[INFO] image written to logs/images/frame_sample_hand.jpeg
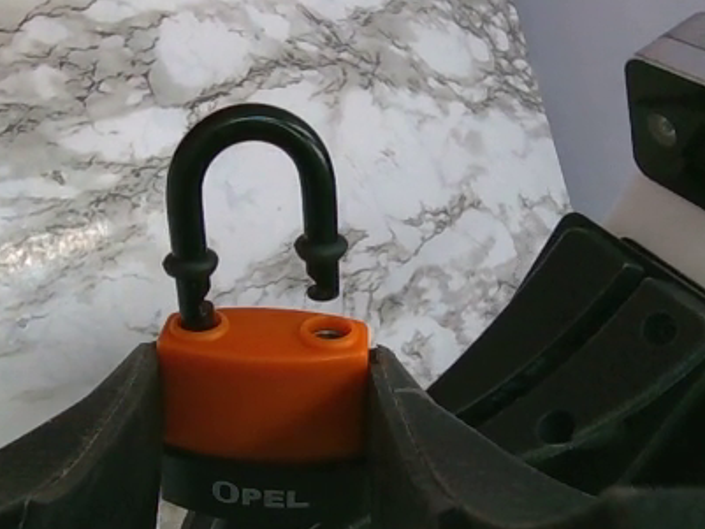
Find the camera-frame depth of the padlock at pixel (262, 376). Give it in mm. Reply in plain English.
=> 129 millimetres from the camera.
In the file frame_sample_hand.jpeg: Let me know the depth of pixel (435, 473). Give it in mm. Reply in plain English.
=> The depth is 83 millimetres.
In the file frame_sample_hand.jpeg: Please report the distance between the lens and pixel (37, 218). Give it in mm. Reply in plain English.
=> Maybe 299 millimetres.
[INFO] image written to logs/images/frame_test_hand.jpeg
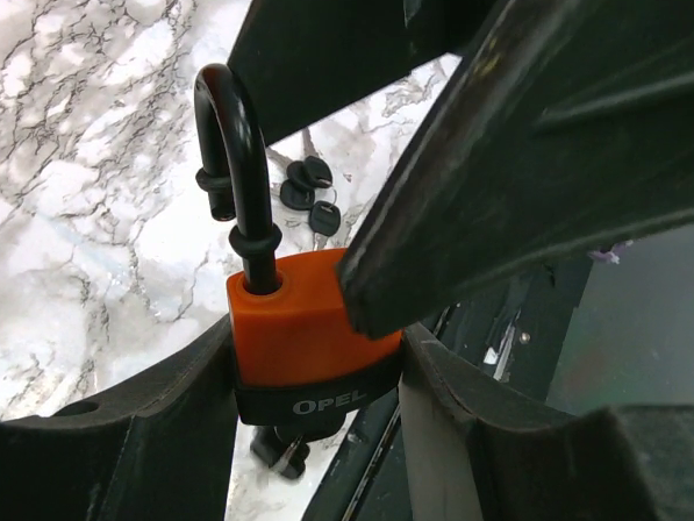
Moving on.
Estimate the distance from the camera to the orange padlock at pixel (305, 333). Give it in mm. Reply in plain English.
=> The orange padlock at pixel (305, 333) sits about 98 millimetres away.
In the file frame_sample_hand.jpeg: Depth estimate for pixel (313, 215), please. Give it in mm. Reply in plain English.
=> Looks like 130 millimetres.
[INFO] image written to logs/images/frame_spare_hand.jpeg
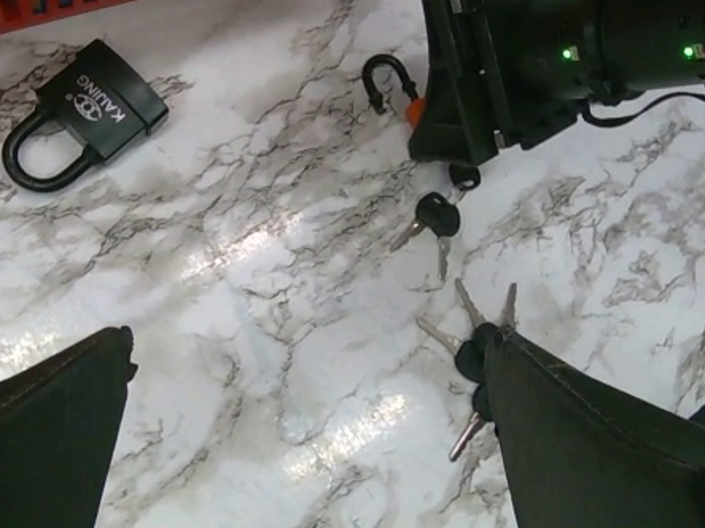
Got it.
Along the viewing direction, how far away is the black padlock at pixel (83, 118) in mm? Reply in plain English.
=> 332 millimetres.
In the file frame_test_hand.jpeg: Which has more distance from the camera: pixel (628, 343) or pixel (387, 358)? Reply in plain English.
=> I'd go with pixel (628, 343).
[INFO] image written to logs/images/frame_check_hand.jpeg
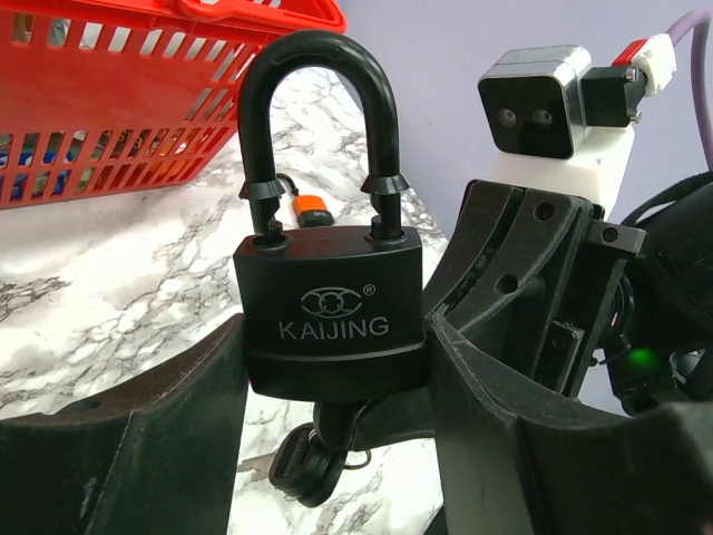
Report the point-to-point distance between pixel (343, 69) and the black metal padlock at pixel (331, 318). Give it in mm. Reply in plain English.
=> roughly 65 millimetres
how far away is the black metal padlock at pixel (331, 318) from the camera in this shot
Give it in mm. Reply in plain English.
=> Maybe 122 millimetres.
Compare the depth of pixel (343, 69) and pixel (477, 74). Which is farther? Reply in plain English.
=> It would be pixel (477, 74).
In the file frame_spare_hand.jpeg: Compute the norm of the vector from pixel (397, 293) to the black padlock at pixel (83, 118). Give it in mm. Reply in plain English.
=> I'd say 218 millimetres.
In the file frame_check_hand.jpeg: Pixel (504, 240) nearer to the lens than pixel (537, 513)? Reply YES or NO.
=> NO
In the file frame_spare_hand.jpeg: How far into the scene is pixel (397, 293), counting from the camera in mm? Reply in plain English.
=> Pixel (397, 293) sits about 416 millimetres away.
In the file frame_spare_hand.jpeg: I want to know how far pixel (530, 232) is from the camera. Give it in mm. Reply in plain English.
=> Roughly 467 millimetres.
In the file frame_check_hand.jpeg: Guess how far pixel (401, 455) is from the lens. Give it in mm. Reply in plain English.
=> Maybe 482 millimetres.
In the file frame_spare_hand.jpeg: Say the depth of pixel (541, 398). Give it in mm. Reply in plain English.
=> 111 millimetres from the camera.
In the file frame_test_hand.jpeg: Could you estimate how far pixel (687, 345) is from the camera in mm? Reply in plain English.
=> 529 millimetres from the camera.
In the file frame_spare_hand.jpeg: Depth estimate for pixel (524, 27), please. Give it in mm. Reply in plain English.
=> It's roughly 325 millimetres from the lens.
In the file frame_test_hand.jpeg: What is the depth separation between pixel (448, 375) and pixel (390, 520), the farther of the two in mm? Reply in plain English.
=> 236 millimetres farther.
